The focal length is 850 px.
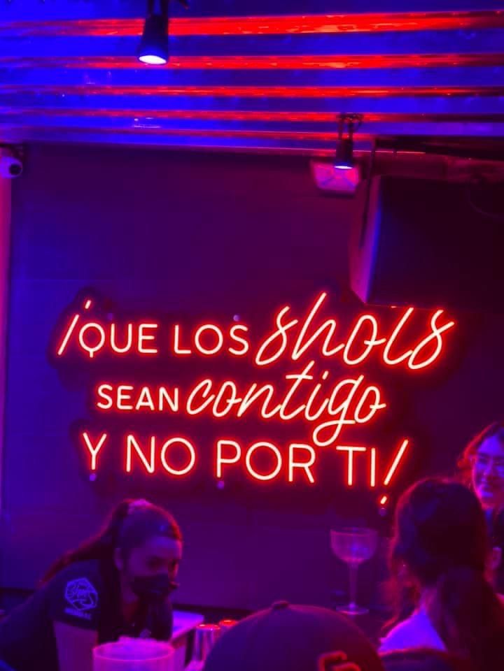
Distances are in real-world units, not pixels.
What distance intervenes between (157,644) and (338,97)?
2679mm

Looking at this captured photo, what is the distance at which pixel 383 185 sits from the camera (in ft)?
13.5

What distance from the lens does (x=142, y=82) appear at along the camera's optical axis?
12.9ft

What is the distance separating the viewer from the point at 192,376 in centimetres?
533

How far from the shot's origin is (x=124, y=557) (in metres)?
2.83

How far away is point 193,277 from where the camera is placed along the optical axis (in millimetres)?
5375

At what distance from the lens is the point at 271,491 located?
516 cm

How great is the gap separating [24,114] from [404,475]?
297 cm

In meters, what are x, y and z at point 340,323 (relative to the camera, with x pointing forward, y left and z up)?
(5.16, -0.54, 0.07)

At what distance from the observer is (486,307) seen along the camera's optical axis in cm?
422

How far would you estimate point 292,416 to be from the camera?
5.17m

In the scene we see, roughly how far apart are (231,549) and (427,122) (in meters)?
2.79

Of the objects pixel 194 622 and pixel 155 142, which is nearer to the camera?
pixel 194 622

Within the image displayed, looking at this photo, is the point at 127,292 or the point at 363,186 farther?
the point at 127,292

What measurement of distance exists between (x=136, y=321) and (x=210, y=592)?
1.75m

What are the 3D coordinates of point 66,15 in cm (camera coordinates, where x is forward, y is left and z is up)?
(322, 71, 122)

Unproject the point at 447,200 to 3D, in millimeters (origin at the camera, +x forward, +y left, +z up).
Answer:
(4121, -949, 654)

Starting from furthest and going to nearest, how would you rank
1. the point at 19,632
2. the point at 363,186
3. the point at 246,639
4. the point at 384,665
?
the point at 363,186, the point at 19,632, the point at 384,665, the point at 246,639

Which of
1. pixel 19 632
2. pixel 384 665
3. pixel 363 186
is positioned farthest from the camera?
pixel 363 186

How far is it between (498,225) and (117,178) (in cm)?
256

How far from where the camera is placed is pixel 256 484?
517cm

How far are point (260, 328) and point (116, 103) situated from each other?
5.47ft
